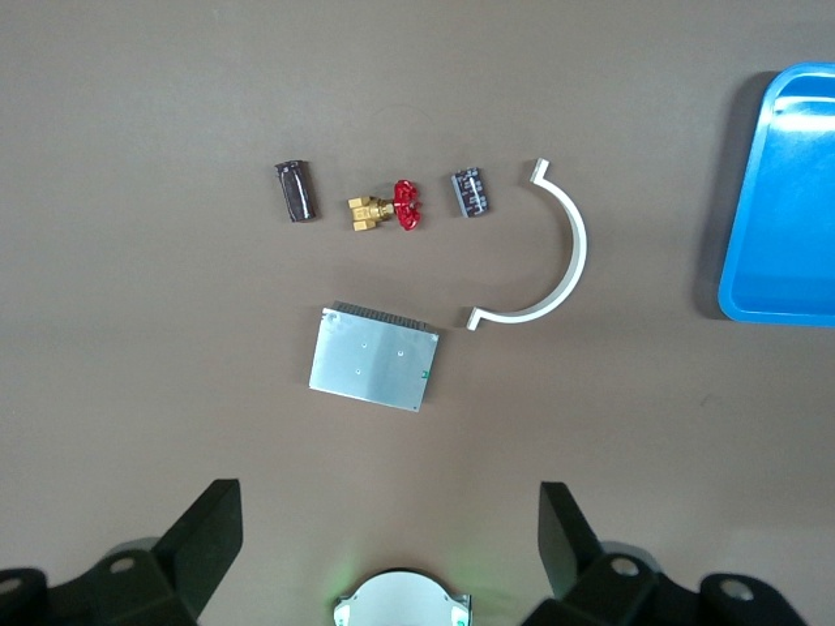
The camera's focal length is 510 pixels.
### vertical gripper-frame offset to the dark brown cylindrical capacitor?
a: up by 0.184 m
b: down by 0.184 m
a

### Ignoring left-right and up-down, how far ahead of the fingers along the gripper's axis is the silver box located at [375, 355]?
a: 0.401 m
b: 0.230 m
a

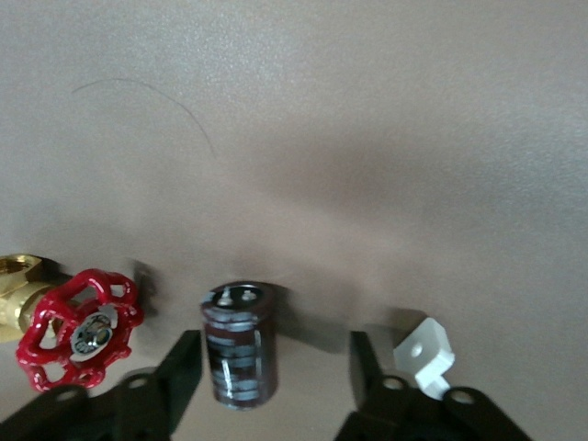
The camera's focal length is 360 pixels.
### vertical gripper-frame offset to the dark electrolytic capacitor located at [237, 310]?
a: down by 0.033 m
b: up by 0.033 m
b

